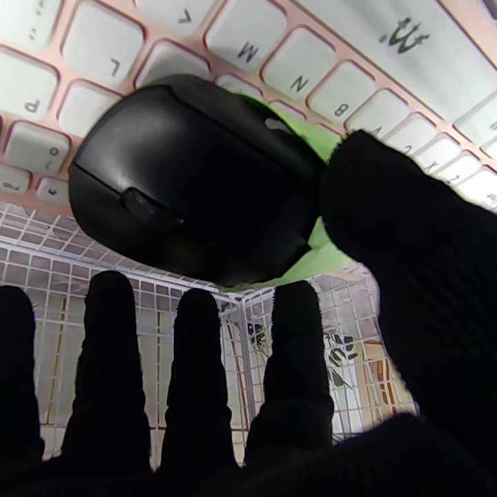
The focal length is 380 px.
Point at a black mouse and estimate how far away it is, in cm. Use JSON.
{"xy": [197, 173], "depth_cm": 9.6}
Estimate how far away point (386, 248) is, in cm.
6.3
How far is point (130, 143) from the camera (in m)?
0.091
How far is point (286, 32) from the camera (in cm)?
9.1
